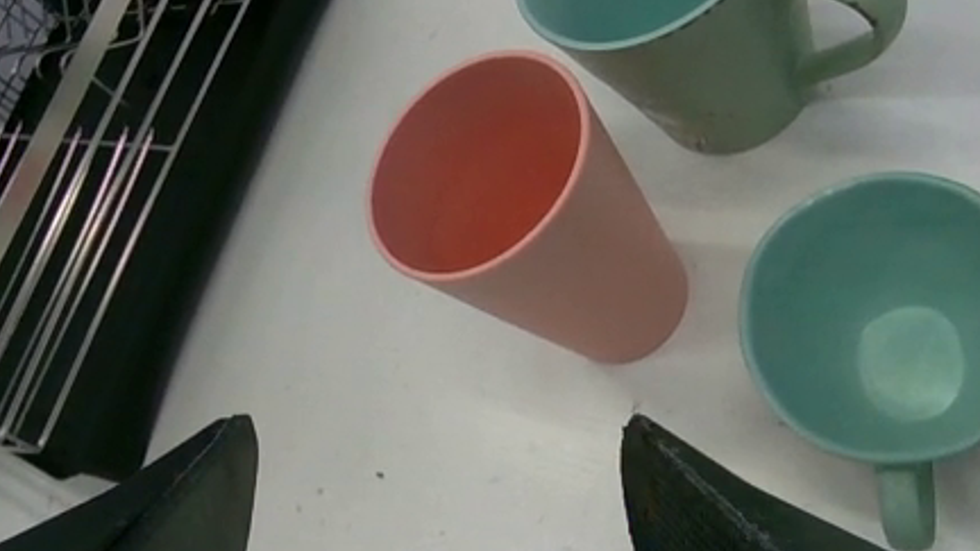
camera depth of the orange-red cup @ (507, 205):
36.6 centimetres
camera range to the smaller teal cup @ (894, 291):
31.6 centimetres
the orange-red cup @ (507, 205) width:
7.6 centimetres
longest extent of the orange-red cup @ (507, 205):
12.8 centimetres
